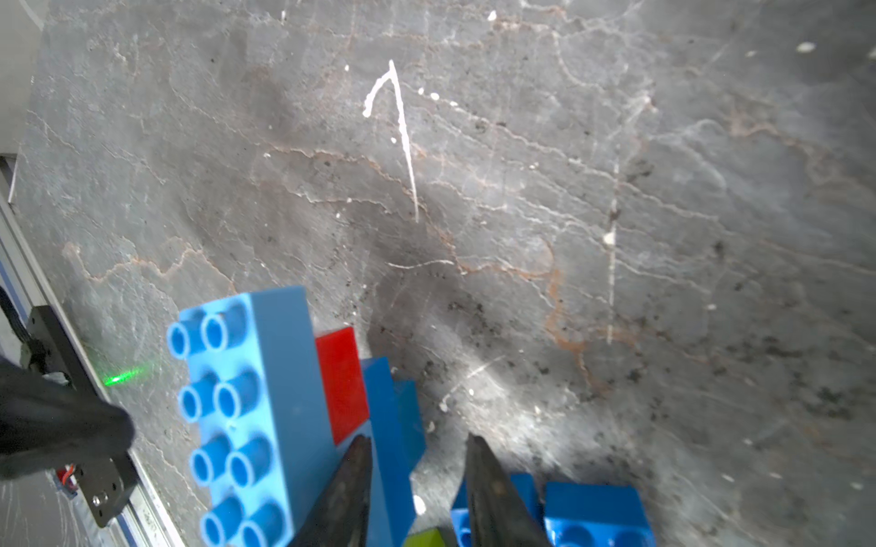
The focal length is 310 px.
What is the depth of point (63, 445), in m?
0.10
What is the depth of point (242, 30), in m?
0.17
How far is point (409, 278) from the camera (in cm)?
14.3
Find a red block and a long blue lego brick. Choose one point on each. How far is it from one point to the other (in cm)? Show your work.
Red block: at (336, 346), depth ~ 10.4 cm
Long blue lego brick: at (253, 399), depth ~ 7.9 cm
Gap across the image ~ 1.6 cm
Depth gap = 10.4 - 7.9 = 2.5 cm
Distance = sqrt(gap across the image**2 + depth gap**2) = sqrt(1.6**2 + 2.5**2) = 3.0 cm
